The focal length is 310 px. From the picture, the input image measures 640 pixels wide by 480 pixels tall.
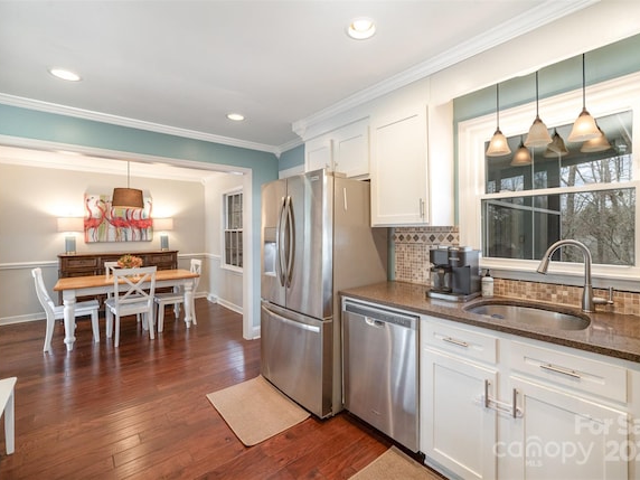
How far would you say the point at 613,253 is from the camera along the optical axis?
1.63m

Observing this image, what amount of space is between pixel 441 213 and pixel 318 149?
1.42m

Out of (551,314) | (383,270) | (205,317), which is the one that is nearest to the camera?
(551,314)

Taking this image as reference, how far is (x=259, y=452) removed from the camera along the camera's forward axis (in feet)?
6.46

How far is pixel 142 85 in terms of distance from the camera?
2452mm

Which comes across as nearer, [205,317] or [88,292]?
[88,292]

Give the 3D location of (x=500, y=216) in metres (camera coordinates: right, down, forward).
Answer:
(1.28, -0.17, 2.11)

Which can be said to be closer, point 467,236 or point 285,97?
point 467,236

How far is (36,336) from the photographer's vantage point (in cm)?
424

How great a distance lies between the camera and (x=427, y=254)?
2463 millimetres

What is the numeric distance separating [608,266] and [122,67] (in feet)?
10.9

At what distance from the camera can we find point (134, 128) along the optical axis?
3275 millimetres

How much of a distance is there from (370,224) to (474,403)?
1423 millimetres

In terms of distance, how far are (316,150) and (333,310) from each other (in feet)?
5.35

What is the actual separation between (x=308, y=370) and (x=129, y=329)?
3.48m

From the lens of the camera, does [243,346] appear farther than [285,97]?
Yes

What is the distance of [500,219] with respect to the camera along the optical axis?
2.11 m

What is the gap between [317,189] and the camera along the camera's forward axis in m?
2.26

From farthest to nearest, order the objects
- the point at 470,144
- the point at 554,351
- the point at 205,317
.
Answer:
the point at 205,317, the point at 470,144, the point at 554,351

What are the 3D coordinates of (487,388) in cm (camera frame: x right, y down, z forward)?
(83, 73, 147)

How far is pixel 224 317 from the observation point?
16.8 ft

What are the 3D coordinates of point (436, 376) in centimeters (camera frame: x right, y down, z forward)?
(66, 77, 170)

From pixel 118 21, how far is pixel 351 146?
5.65 feet
